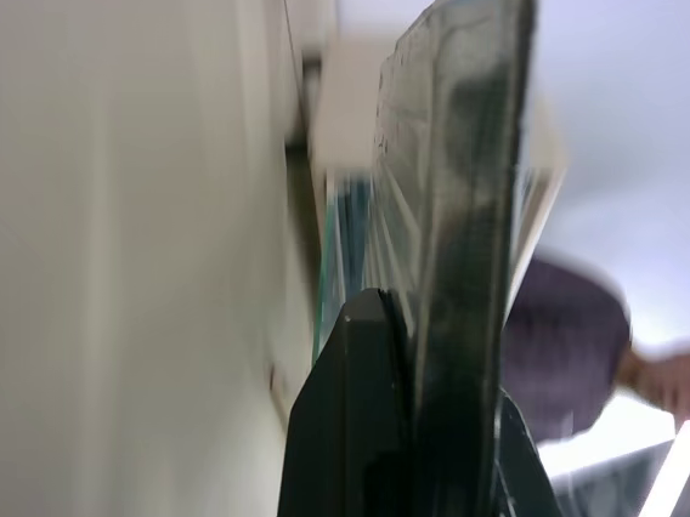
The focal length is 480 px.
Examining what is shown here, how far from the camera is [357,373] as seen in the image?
2.58 inches

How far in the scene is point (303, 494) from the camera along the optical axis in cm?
5.8

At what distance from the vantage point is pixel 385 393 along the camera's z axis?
0.207ft

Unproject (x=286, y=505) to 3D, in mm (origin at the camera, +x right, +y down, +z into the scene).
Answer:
(-7, 31, 58)

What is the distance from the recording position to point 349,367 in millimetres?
66

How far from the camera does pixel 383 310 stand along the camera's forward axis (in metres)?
0.077

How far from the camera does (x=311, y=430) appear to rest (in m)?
0.063

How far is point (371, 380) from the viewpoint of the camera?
65 mm

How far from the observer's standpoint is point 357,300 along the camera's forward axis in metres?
0.083

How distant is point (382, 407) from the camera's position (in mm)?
62
